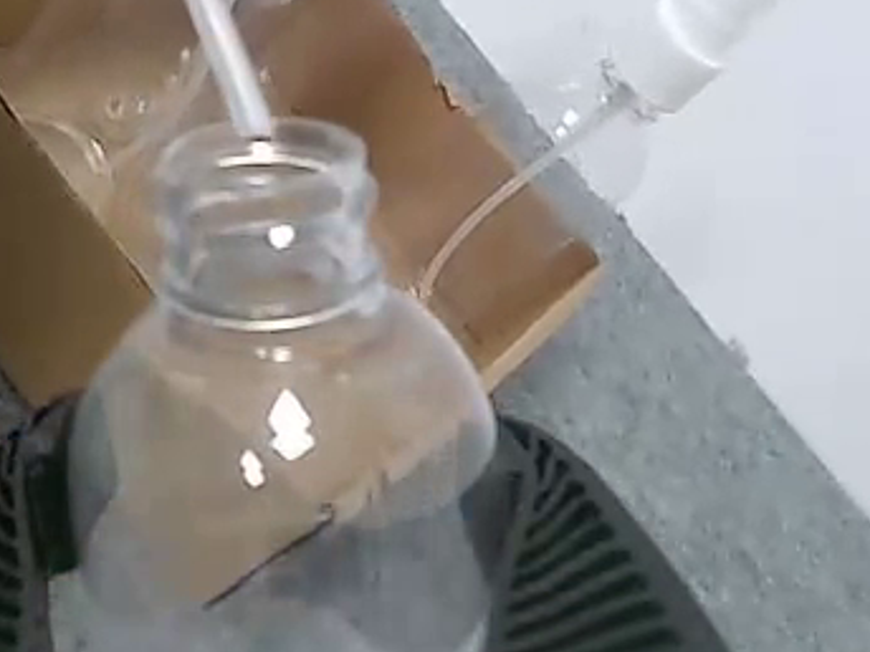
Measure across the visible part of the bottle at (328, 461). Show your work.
True span ~ 4.3 cm
Edge pixels: (72, 461), (486, 461)
Span in the image = 486 - 72 = 414 px
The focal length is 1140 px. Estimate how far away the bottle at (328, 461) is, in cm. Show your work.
Depth = focal length * true span / span in the image = 1140 * 4.3 / 414 = 11.8 cm
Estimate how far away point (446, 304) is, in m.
0.344
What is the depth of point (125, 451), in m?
0.114
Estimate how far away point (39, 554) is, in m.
0.111
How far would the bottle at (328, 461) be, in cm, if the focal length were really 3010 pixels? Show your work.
Depth = focal length * true span / span in the image = 3010 * 4.3 / 414 = 31.3 cm
